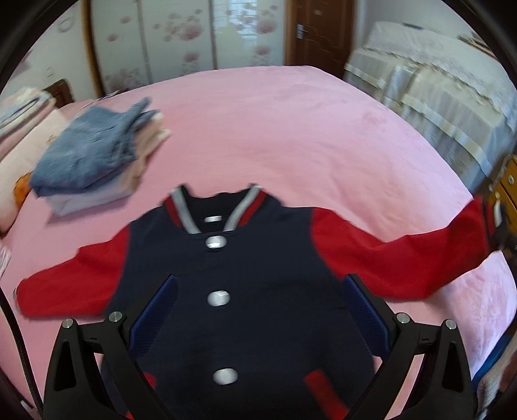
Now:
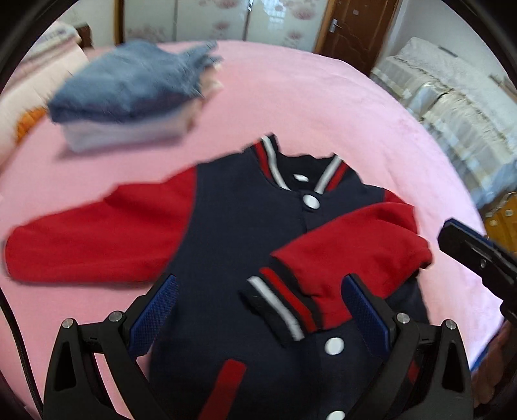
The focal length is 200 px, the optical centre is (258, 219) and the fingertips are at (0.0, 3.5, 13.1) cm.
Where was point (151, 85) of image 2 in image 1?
[92, 162]
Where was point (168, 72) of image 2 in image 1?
[105, 145]
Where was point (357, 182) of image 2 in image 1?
[277, 208]
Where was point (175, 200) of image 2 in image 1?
[115, 256]
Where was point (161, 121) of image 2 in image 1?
[109, 187]
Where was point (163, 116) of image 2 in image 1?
[110, 182]
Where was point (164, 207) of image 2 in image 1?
[108, 262]
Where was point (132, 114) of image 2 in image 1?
[86, 186]
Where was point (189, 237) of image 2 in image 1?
[121, 283]
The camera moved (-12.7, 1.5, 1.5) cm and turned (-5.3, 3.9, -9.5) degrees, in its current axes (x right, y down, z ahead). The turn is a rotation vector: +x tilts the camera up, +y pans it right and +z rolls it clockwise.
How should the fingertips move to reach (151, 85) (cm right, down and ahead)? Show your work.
Match in image 1: (92, 162)
Lens distortion: too large to triangulate
Estimated depth ≈ 18.6 cm
Right of the camera ≈ -13.7 cm
Down from the camera ≈ -17.3 cm
Offset = (right, down, depth) − fingertips = (-13.7, -17.3, 18.6) − (0.0, 3.5, 13.1) = (-13.7, -20.8, 5.5) cm
Would the fingertips close on that exact spot? no
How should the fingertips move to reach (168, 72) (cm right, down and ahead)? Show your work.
Match in image 1: (105, 145)
Lens distortion: too large to triangulate
Estimated depth ≈ 19.3 cm
Right of the camera ≈ -12.0 cm
Down from the camera ≈ -19.7 cm
Offset = (right, down, depth) − fingertips = (-12.0, -19.7, 19.3) − (0.0, 3.5, 13.1) = (-12.0, -23.2, 6.2) cm
Would the fingertips close on that exact spot? no
